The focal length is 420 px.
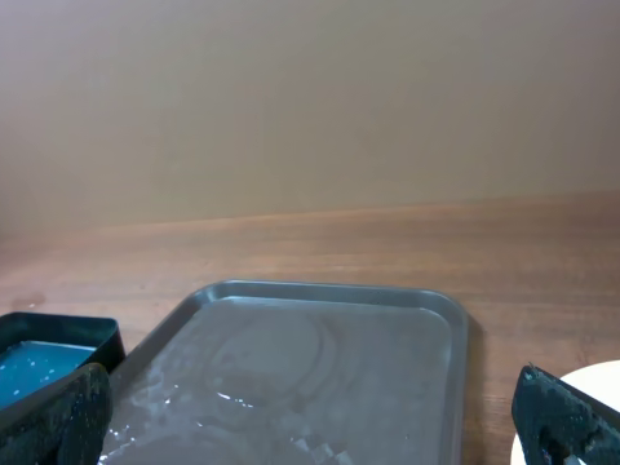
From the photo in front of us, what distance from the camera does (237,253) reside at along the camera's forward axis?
0.58m

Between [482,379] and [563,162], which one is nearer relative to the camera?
[482,379]

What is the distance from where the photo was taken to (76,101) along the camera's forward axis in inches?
27.11

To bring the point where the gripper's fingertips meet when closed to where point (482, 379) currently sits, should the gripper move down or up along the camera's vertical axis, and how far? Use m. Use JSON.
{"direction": "down", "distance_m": 0.074}

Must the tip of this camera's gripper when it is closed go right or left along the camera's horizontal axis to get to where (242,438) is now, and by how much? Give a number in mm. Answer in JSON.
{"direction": "left", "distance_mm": 49}

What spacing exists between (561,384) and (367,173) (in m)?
0.55

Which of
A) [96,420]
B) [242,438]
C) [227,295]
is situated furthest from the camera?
[227,295]

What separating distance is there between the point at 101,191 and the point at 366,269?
0.54 metres

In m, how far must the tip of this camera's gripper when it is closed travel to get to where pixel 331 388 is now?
0.25

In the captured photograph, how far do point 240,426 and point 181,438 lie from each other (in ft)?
0.15

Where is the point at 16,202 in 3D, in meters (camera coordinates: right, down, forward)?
(-0.593, -0.061, 0.843)

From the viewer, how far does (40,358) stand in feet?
1.43

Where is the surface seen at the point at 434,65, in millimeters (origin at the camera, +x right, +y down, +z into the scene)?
(156, -209, 519)

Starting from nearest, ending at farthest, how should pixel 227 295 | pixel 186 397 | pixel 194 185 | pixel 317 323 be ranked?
pixel 186 397
pixel 317 323
pixel 227 295
pixel 194 185

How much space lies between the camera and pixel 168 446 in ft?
1.02

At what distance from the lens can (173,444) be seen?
311mm

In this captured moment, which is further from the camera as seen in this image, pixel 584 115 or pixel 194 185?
pixel 194 185

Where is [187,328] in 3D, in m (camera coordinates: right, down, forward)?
(-0.128, 0.101, 0.439)

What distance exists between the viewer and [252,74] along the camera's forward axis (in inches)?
23.14

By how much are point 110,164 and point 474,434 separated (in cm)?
69.5

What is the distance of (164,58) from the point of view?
0.61m

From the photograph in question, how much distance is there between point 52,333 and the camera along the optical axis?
17.78 inches

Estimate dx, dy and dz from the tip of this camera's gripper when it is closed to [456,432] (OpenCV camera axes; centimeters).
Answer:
(9.4, 9.4, 17.4)

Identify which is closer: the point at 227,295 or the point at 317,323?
the point at 317,323

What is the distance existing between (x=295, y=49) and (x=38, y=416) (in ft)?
1.83

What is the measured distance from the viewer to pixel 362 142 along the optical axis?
592mm

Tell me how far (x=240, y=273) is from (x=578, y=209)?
0.42 metres
